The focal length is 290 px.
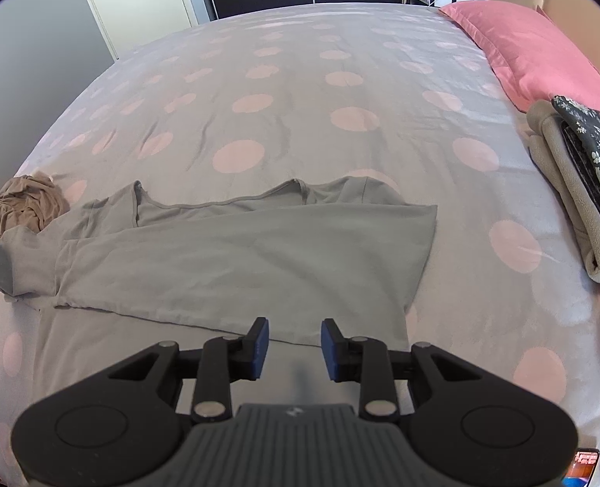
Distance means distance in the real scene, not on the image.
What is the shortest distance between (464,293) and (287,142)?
298 millimetres

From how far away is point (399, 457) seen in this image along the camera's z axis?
39 mm

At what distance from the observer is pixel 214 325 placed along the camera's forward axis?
25.5cm

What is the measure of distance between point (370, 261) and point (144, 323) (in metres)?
0.24

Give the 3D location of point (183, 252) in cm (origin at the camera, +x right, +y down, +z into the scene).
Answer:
(-13.0, 0.9, 30.8)

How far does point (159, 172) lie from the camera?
0.40 meters

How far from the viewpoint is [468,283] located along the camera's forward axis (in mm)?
250

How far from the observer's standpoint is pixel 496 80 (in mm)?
488

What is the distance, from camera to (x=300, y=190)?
0.33 m

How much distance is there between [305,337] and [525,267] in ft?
0.81

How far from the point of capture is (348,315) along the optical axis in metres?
0.25

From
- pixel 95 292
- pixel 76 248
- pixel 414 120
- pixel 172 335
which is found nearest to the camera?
pixel 172 335

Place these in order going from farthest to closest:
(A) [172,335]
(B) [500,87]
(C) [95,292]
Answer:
(B) [500,87] > (C) [95,292] > (A) [172,335]

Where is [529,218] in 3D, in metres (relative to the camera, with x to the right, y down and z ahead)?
(0.285, -0.035, 0.280)

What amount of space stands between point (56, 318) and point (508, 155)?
0.68 meters

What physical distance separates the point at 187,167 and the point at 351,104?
27.6 centimetres

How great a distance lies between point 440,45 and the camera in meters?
0.61

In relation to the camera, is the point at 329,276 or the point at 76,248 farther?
the point at 76,248

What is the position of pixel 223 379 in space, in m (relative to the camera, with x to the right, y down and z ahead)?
(-0.019, 0.034, 0.067)

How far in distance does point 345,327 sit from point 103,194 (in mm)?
419

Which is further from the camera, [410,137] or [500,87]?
[500,87]

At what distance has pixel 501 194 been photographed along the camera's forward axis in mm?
305

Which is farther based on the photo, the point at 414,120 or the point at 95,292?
the point at 414,120
